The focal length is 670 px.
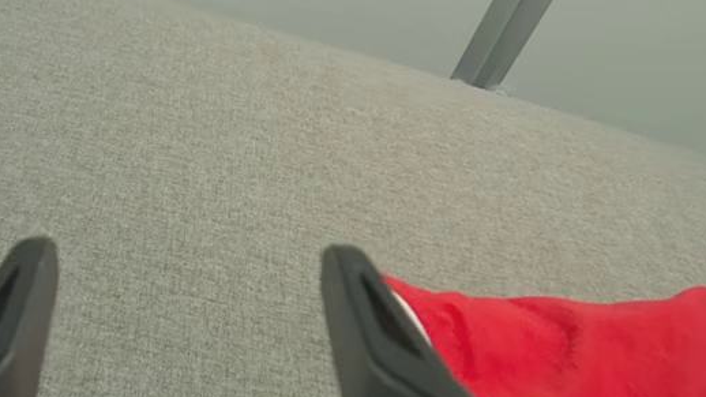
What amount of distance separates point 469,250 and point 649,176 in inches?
7.83

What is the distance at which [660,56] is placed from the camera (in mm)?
863

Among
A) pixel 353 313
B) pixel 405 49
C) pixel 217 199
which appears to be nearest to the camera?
pixel 353 313

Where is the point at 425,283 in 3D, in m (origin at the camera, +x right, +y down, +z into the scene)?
(0.029, 0.035, 0.295)

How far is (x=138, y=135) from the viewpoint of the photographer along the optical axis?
29.8 cm

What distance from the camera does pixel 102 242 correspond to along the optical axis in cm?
24.1

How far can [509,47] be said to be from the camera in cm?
83.6

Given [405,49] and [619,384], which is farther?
[405,49]

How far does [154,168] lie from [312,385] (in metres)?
0.117

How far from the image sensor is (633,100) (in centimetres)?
89.4

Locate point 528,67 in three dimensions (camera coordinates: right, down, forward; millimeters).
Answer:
(194, -151, 858)

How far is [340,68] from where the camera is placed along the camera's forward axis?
0.440 m

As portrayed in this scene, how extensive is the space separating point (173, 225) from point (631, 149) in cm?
35.4

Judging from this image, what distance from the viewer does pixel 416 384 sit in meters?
0.082

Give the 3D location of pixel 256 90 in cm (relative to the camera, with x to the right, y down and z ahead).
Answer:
(-5.2, -6.0, 37.2)

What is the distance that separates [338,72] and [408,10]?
379mm

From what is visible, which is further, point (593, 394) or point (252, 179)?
point (252, 179)

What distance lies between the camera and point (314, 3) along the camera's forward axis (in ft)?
2.502

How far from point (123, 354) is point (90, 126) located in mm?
125

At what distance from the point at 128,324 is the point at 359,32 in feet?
2.038

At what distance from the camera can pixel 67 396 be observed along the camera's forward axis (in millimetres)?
190

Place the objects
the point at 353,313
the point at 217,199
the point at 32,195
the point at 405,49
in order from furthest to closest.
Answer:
the point at 405,49
the point at 217,199
the point at 32,195
the point at 353,313

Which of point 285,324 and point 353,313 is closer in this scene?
point 353,313
